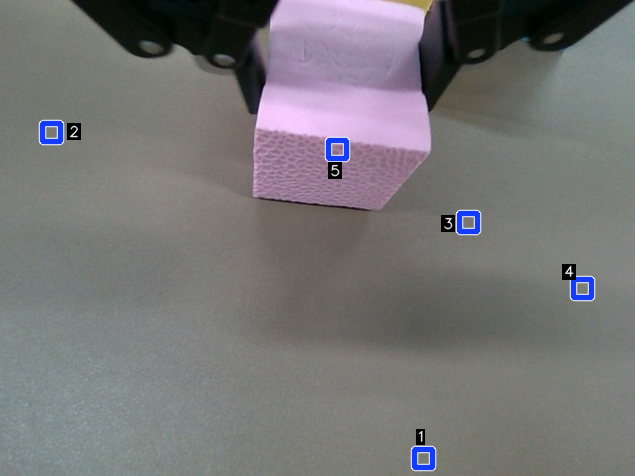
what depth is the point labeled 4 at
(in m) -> 0.190 meters.
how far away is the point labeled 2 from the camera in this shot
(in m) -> 0.174 meters.
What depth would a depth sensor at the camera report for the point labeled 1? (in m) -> 0.154 meters.
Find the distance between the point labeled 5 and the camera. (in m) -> 0.134 meters.
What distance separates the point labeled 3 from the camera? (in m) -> 0.192 meters.
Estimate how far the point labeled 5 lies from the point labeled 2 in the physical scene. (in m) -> 0.136 meters.
